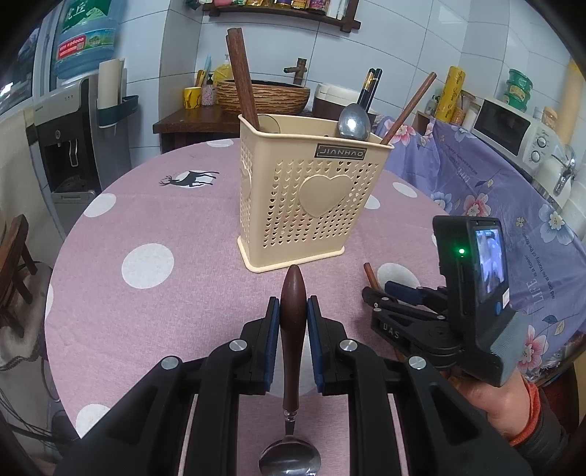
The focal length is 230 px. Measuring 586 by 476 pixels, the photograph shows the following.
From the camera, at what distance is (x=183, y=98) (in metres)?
0.794

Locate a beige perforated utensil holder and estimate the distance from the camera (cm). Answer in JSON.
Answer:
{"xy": [311, 193], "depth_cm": 19.5}

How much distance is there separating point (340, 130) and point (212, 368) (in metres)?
0.242

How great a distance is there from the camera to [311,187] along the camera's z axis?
0.189m

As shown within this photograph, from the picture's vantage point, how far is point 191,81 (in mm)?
812

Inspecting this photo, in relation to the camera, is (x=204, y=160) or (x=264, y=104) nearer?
(x=204, y=160)

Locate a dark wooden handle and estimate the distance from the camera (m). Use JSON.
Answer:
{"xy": [293, 322], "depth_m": 0.115}

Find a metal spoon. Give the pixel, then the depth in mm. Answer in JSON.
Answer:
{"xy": [353, 122], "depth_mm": 210}

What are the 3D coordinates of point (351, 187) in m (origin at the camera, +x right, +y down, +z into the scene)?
(0.056, -0.057, 0.210)

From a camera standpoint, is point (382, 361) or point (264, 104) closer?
point (382, 361)

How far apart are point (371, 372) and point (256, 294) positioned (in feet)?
0.580

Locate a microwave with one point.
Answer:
(513, 128)

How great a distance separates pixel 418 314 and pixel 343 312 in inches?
3.63

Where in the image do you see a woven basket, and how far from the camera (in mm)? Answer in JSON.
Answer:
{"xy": [262, 95], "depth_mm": 637}

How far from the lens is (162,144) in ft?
2.411

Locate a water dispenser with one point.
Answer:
(69, 146)

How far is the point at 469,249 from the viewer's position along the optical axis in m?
0.102

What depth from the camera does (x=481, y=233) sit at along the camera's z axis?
4.24 inches

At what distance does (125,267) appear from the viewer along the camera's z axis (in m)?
0.211

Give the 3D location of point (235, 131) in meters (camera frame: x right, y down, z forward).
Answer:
(-0.202, -0.394, 0.689)

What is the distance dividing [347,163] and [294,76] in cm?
99.5

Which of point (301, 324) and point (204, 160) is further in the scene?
point (204, 160)

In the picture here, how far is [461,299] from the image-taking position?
10.7cm
